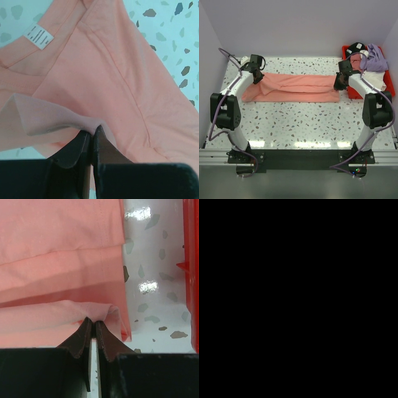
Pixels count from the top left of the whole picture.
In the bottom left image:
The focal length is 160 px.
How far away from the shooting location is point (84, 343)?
0.08m

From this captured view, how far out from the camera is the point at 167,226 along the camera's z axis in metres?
0.17

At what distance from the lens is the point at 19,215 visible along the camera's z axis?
180 mm

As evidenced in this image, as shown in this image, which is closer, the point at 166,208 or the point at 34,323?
the point at 166,208

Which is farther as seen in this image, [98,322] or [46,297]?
[46,297]

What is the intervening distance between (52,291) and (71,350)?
0.15m

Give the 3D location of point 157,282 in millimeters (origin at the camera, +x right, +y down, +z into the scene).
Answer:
(66, -18, 191)

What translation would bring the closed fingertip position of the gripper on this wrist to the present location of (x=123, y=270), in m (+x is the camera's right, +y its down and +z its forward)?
(0.033, -0.053, 0.041)

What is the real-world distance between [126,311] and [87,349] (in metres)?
0.14

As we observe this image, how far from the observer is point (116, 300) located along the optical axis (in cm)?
20.5

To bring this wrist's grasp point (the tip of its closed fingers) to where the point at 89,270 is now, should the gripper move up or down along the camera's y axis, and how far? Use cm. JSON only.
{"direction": "up", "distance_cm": 5.4}

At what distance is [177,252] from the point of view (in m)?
0.18

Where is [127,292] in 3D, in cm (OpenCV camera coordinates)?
(3.4, -0.7, 20.0)

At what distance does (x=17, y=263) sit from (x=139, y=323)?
17.3 cm

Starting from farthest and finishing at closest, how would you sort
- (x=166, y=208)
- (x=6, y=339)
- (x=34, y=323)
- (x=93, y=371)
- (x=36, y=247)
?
(x=6, y=339)
(x=34, y=323)
(x=36, y=247)
(x=166, y=208)
(x=93, y=371)

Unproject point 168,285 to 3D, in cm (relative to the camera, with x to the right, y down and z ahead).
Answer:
(8.0, -1.5, 19.0)

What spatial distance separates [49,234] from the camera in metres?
0.18

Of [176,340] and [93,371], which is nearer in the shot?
[93,371]

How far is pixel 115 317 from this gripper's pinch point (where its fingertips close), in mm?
29

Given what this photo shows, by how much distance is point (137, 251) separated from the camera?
18.0cm

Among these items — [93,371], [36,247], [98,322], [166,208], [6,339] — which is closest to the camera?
[93,371]

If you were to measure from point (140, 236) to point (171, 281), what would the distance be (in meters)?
0.06

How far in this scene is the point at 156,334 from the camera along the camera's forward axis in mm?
217

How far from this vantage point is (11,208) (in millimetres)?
179

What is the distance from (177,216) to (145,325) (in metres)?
0.13

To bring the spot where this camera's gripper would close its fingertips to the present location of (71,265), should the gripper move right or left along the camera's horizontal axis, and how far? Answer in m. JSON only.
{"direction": "left", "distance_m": 0.029}

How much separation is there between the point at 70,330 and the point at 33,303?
0.206 ft
